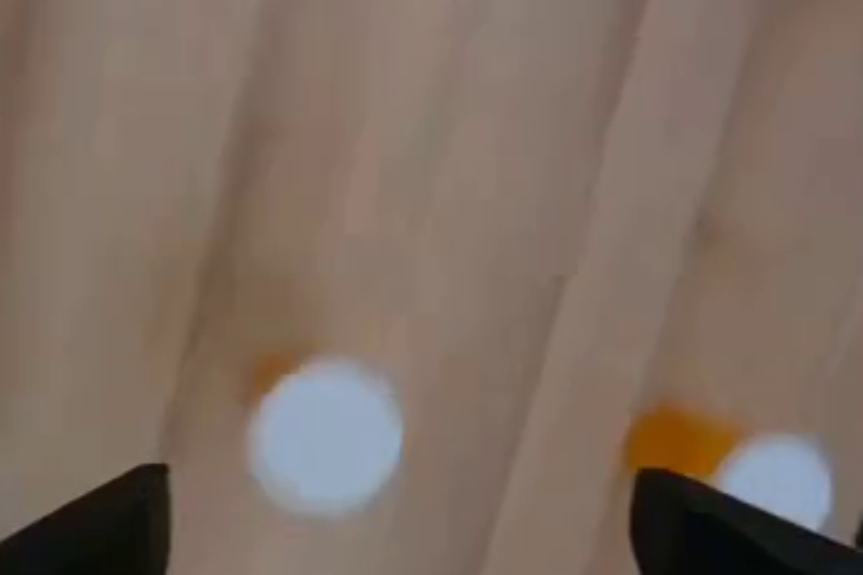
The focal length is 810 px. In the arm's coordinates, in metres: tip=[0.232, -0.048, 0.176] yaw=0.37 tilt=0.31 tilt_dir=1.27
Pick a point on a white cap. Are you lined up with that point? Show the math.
White cap: pixel (326, 434)
Where the gripper would land: (296, 393)
Offset right in the image ≈ 0.009 m
Offset up in the image ≈ -0.012 m
Image right, in the arm's axes = (cos(yaw), sin(yaw)) = (cos(0.37), sin(0.37)) = (0.932, 0.362)
Image up, in the arm's axes = (-sin(yaw), cos(yaw)) = (-0.362, 0.932)
Move = offset right * image right + offset up * image up = 0.009 * (0.932, 0.362) + (-0.012) * (-0.362, 0.932) = (0.013, -0.008) m
Target = tip + move = (0.232, -0.048) + (0.013, -0.008) = (0.245, -0.056) m
Length of the move = sqrt(0.013^2 + (-0.008)^2) = 0.015 m
Lined up (within 0.02 m)? 0.015 < 0.02, so yes
